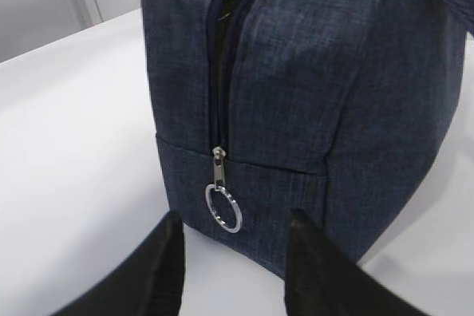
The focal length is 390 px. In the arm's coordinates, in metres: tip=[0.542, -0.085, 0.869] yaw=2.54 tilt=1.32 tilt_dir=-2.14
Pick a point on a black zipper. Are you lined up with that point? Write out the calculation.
Black zipper: pixel (216, 65)
Spot straight below the gripper: below the picture
Error right in the picture ≈ -0.003 m
Error up in the picture ≈ 0.086 m
Picture right, in the arm's axes = (cos(yaw), sin(yaw)) = (cos(2.54), sin(2.54)) = (-0.824, 0.566)
Picture up, in the arm's axes = (-sin(yaw), cos(yaw)) = (-0.566, -0.824)
Move = error right · picture right + error up · picture up = -0.003 · (-0.824, 0.566) + 0.086 · (-0.566, -0.824) = (-0.046, -0.073) m
Goal = tip + move = (0.542, -0.085) + (-0.046, -0.073) = (0.496, -0.158) m
Length of the move = √((-0.046)² + (-0.073)²) = 0.086 m
Lined up (within 0.02 m)? 0.086 ≥ 0.02, so no
